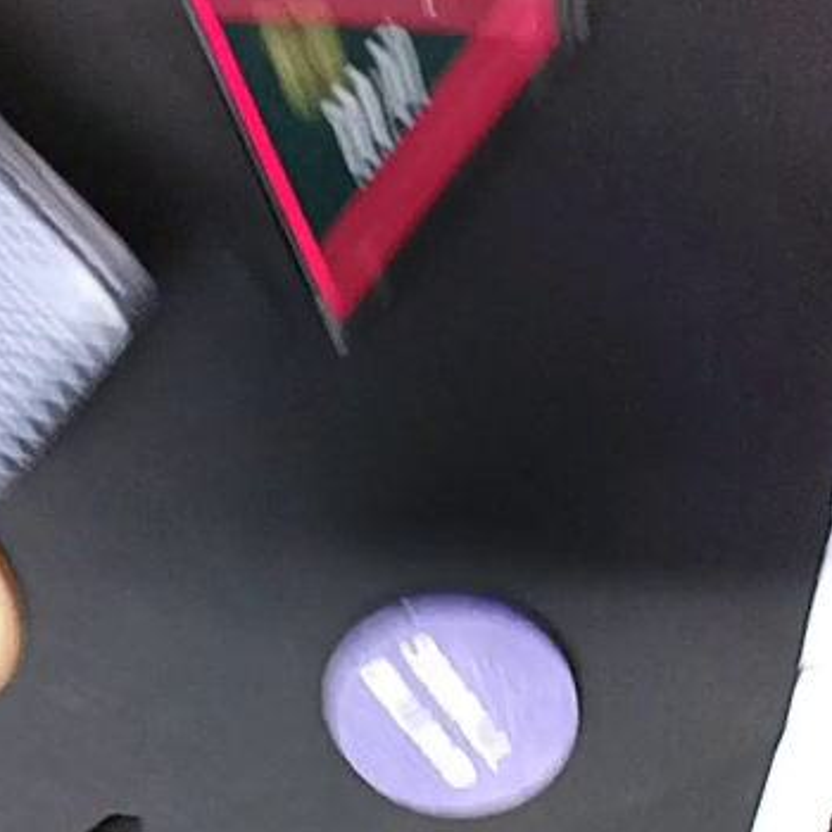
Determine the distance from the red-edged black triangle marker near (369, 55) to the purple disc near (450, 692). Use meters. Round it.
roughly 0.11 meters
Quick check: width of the purple disc in meters? Round it.
roughly 0.05 meters
